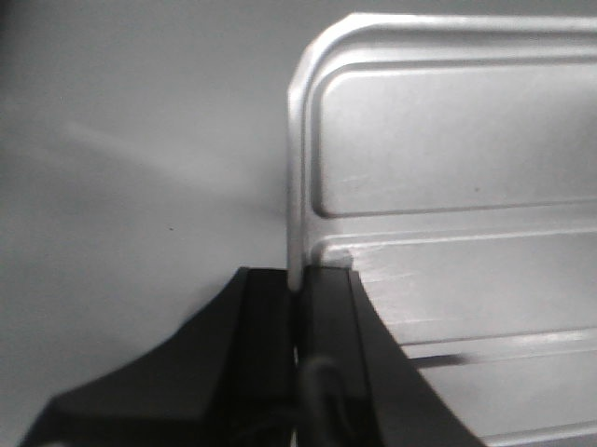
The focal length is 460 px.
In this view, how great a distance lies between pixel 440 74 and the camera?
0.119 meters

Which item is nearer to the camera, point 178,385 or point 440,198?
point 178,385

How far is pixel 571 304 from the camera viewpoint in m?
0.146

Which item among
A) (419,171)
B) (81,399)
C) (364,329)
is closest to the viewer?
(81,399)

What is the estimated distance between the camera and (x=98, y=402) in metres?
0.058

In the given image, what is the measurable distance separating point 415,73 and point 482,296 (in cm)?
7.3

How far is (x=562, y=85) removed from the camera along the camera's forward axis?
0.420 ft

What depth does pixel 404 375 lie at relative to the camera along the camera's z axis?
0.246 ft

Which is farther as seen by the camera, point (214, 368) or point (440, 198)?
point (440, 198)

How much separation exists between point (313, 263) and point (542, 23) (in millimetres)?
82

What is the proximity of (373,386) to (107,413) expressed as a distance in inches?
1.51

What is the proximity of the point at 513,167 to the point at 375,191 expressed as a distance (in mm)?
42

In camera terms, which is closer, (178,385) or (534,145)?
(178,385)

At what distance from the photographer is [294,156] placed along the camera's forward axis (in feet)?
0.369

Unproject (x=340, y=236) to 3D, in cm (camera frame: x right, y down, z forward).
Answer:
(1.5, 1.0, 13.2)

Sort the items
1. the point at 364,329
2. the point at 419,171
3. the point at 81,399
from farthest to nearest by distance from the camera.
the point at 419,171, the point at 364,329, the point at 81,399

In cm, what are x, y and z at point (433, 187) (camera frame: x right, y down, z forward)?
(4.3, -0.4, 13.6)

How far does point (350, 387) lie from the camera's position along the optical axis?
0.073 m

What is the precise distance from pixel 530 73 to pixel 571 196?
4.0 centimetres

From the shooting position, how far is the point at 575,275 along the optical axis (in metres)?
0.144

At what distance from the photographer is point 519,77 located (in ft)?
0.413

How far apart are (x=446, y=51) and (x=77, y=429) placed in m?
0.111

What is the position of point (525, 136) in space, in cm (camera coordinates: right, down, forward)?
(6.9, -1.9, 13.4)
